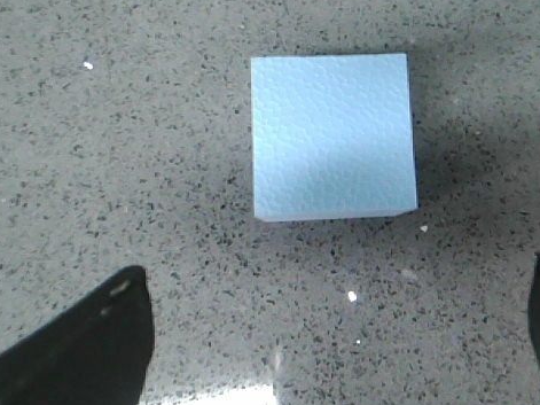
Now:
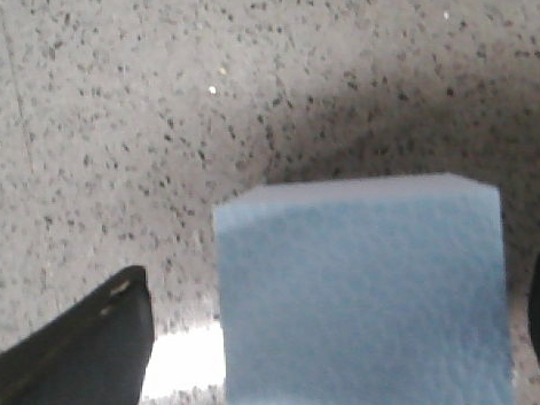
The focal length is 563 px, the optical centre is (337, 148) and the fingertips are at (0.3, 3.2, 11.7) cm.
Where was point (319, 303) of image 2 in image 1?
[307, 109]
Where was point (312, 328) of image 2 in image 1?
[302, 122]
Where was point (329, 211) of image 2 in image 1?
[313, 63]
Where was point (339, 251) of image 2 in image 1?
[318, 83]
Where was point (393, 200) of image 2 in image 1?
[348, 58]
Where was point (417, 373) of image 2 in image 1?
[360, 147]
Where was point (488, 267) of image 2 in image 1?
[399, 95]
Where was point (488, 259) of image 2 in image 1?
[399, 91]
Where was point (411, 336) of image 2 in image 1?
[357, 128]
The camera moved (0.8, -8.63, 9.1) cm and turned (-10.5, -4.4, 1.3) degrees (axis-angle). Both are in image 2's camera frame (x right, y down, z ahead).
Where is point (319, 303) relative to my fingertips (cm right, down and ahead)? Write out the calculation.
Match in image 1: (307, 109)
Lens distortion: small
Without the rotation = (307, 109) rotated by (10.5, 4.4, -1.3) degrees = (348, 3)
Shift in y = 3 - 303 = -300 px
Pixels from centre = 3 - 148 = -145 px
Depth = (focal length * move down - pixels from centre * move ahead) / shift = (563 * (-8.63) - (-145) * 9.1) / (-300) = (-4858.69 - (-1319.5)) / (-300) = -3539.19 / (-300) = 11.8 cm
Right of the camera = (x - centre x) * depth / focal length = (319 - 337) * 11.8 / 563 = -0.4 cm
Down from the camera = (y - centre y) * depth / focal length = (303 - 148) * 11.8 / 563 = 3.2 cm
Offset = (right, down, depth) - fingertips = (-0.4, 3.2, 11.8) - (0.3, 3.2, 11.7) = (-0.7, 0.0, 0.1) cm
Between the fingers? yes
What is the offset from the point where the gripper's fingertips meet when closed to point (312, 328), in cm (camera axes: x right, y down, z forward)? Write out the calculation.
Match in image 1: (302, 122)
Lens distortion: small
Without the rotation = (302, 122) rotated by (10.5, 4.4, -1.3) degrees = (343, 17)
Shift in y = 17 - 328 = -311 px
Pixels from centre = 17 - 148 = -131 px
Depth = (focal length * move down - pixels from centre * move ahead) / shift = (563 * (-8.63) - (-131) * 9.1) / (-311) = (-4858.69 - (-1192.1)) / (-311) = -3666.59 / (-311) = 11.8 cm
Right of the camera = (x - centre x) * depth / focal length = (312 - 337) * 11.8 / 563 = -0.5 cm
Down from the camera = (y - centre y) * depth / focal length = (328 - 148) * 11.8 / 563 = 3.8 cm
Offset = (right, down, depth) - fingertips = (-0.5, 3.8, 11.8) - (0.3, 3.2, 11.7) = (-0.8, 0.6, 0.1) cm
Between the fingers? yes
